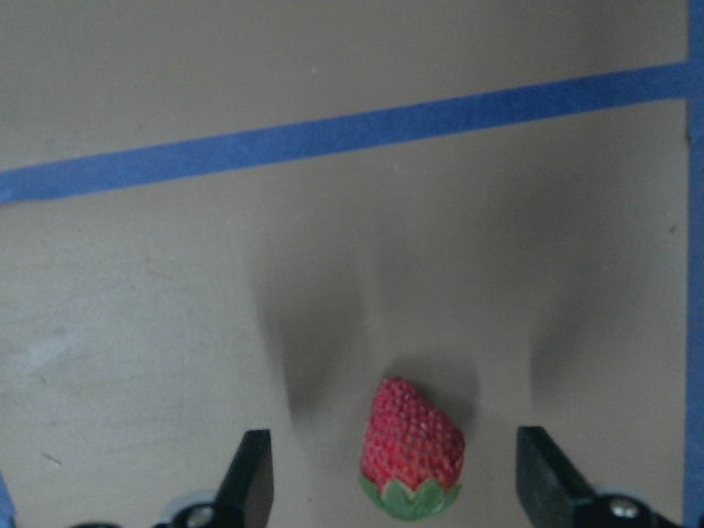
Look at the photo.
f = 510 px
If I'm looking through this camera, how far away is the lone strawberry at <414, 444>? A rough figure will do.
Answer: Around 15 cm.
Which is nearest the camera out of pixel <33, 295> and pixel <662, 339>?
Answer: Pixel <33, 295>.
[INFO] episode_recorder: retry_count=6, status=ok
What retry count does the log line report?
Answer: The log line reports a retry count of 6.
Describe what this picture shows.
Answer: A red strawberry with green leaves lies on a greyish-beige surface marked with blue tape, between the two open black fingers of a gripper.
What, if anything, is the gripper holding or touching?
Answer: Nothing
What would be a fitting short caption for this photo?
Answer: Strawberry between open gripper fingers
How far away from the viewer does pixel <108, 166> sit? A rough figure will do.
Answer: Around 14 cm.
